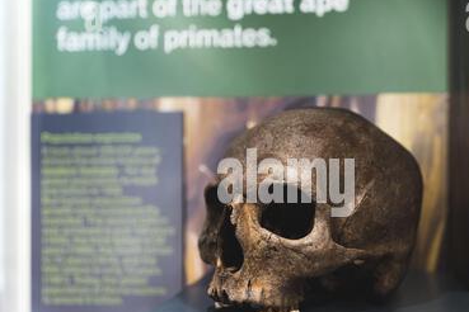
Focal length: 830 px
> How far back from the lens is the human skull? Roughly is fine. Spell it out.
Six hundred twelve millimetres.
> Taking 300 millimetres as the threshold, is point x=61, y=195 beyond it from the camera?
Yes.
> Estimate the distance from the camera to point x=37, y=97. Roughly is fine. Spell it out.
Six hundred ninety-nine millimetres.
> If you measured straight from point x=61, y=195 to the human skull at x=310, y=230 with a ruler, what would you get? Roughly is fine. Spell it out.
Two hundred twenty-five millimetres.
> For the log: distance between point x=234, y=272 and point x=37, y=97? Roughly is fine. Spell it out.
Two hundred thirty-nine millimetres.
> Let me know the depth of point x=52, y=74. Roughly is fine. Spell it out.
Six hundred ninety-eight millimetres.
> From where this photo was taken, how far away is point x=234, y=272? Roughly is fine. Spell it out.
Six hundred eleven millimetres.
